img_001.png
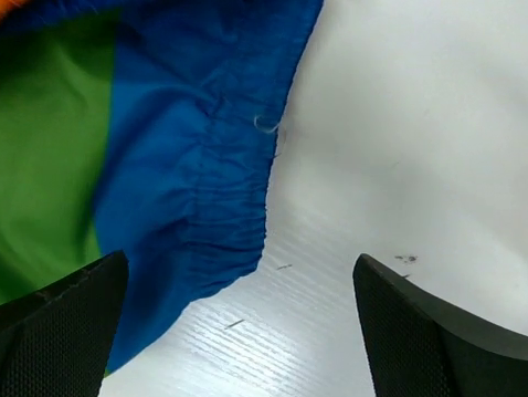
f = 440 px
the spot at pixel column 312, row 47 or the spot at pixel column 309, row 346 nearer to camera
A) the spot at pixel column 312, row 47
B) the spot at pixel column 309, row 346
A
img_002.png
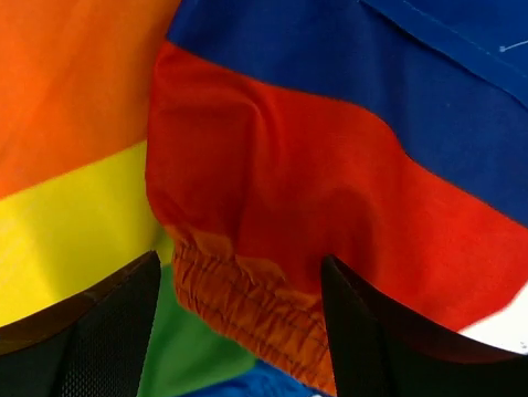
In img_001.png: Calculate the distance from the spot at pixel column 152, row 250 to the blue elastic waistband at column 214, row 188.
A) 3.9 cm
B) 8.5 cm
A
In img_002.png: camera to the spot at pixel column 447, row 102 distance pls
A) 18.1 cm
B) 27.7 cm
A
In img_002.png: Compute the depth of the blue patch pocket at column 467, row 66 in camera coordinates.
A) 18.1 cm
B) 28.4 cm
A
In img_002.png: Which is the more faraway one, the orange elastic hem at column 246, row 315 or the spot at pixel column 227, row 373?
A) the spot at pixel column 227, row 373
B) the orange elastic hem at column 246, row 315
A
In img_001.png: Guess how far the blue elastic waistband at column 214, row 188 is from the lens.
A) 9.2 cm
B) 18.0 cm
B
